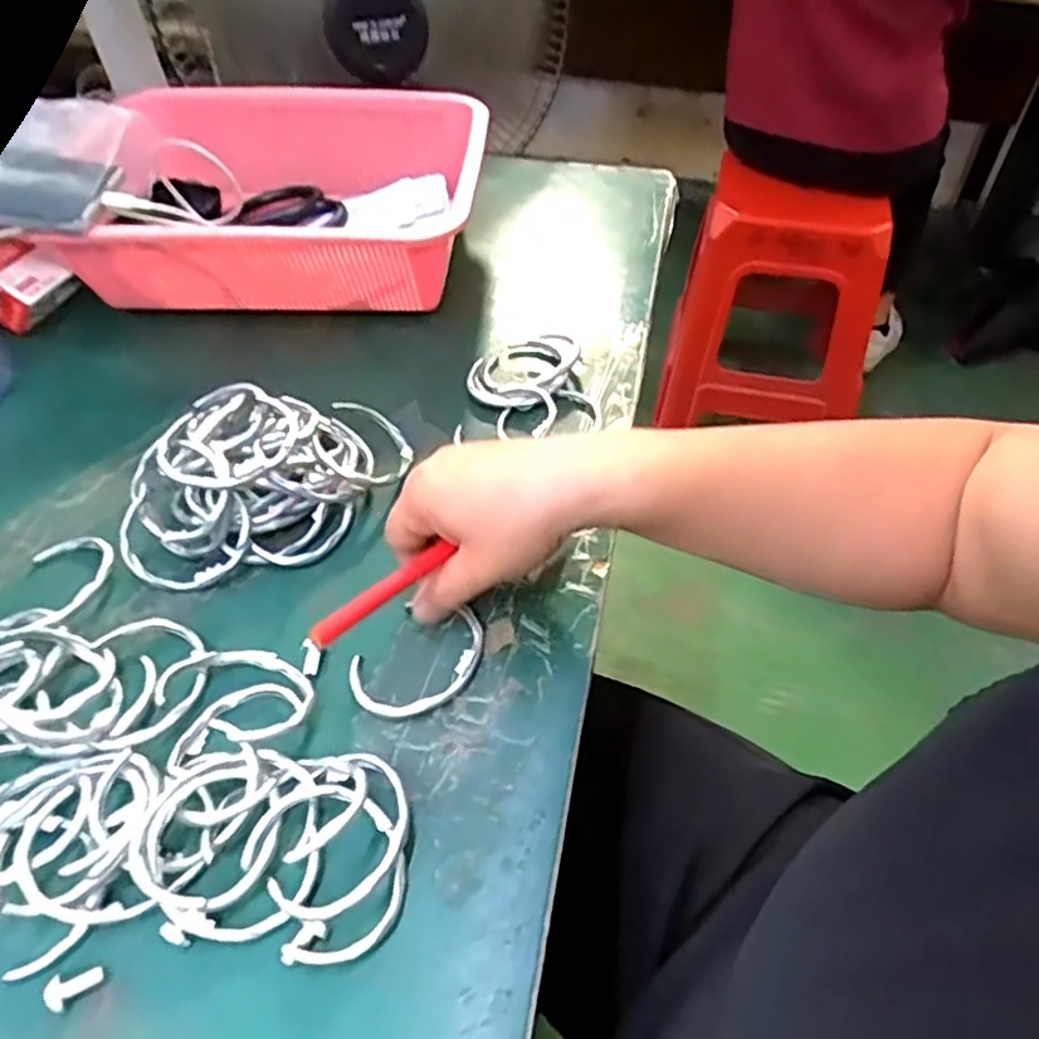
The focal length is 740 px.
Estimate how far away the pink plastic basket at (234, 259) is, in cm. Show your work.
Edge pixels: (33, 236), (458, 236)
Physical span ≈ 31.9 cm
Span in pixels = 458 - 33 = 425 px
Depth = focal length × physical span / span in pixels = 740 × 31.9 / 425 = 55.5 cm
